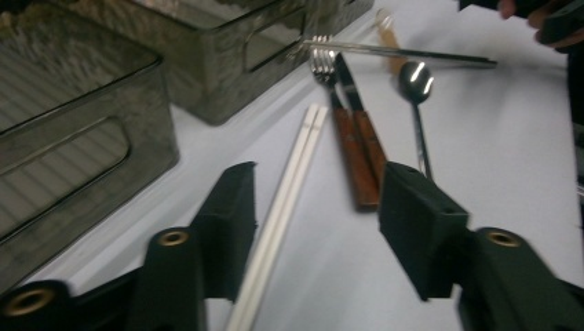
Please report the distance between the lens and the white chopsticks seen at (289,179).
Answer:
209 millimetres
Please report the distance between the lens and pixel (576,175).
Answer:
245 millimetres
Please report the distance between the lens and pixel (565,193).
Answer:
230 millimetres
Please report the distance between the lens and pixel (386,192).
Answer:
95 millimetres
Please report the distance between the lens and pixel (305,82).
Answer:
288 millimetres
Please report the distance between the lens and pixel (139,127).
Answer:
161 millimetres
